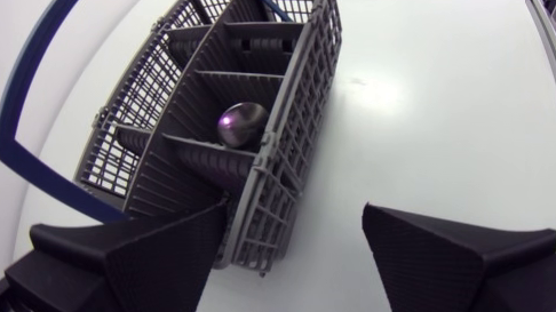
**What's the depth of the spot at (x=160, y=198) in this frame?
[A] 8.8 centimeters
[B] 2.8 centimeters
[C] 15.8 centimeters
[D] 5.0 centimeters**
C

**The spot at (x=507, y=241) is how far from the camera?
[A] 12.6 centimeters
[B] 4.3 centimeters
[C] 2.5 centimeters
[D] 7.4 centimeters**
B

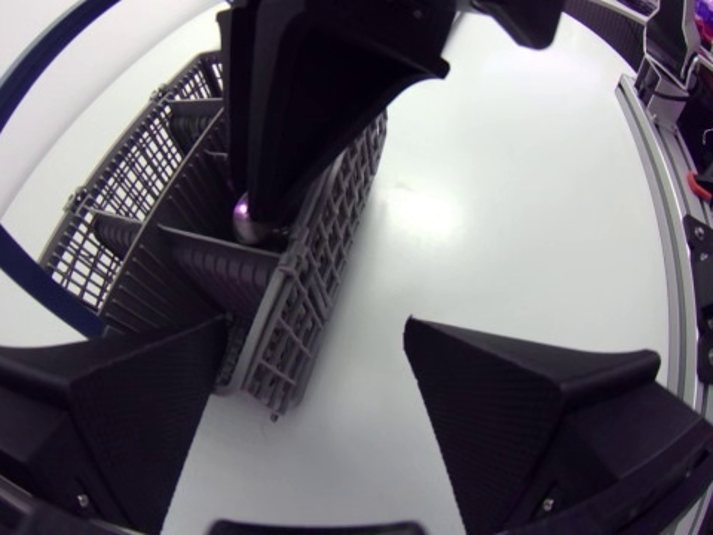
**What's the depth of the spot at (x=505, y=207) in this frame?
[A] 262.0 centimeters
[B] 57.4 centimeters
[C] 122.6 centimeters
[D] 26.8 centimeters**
D

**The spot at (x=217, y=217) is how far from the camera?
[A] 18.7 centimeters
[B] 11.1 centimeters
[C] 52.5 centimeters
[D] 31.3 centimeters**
A

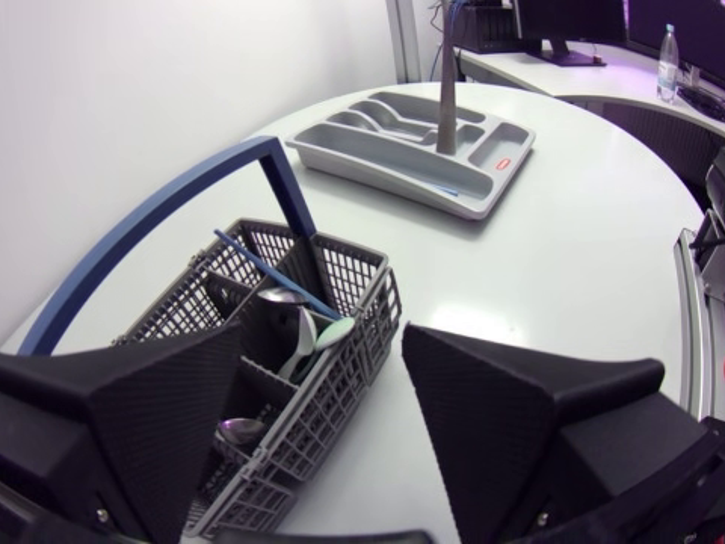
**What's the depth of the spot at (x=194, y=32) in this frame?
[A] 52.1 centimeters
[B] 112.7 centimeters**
A

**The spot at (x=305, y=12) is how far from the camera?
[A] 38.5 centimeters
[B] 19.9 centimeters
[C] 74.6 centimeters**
C

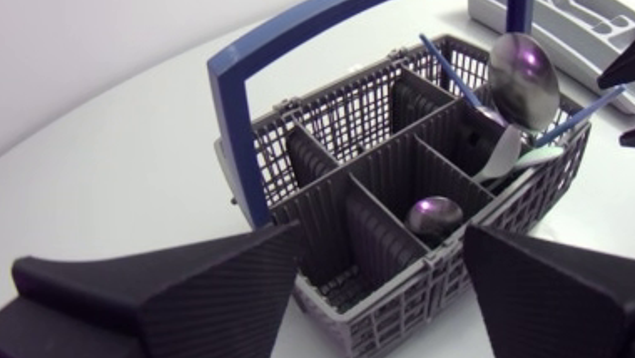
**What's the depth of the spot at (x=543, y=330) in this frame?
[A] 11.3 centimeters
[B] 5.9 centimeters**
B

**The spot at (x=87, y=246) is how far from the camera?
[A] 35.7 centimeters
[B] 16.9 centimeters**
A

